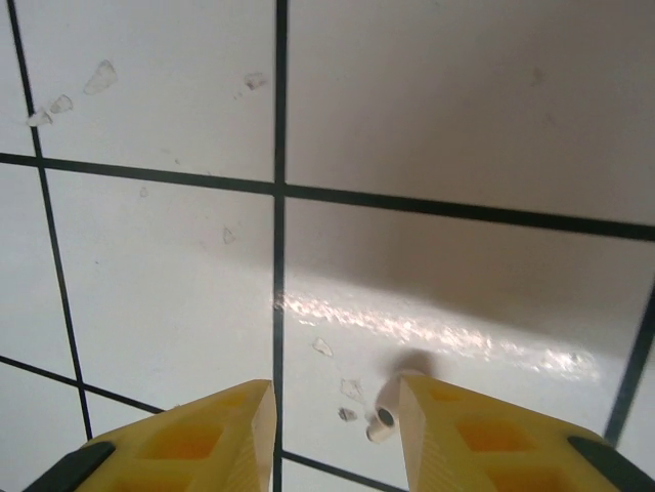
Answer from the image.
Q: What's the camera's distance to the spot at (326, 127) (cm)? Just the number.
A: 11.0
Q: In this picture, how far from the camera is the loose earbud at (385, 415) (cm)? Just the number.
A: 13.1
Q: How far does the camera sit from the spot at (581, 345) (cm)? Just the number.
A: 10.4
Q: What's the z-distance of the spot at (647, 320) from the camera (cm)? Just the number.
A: 9.7
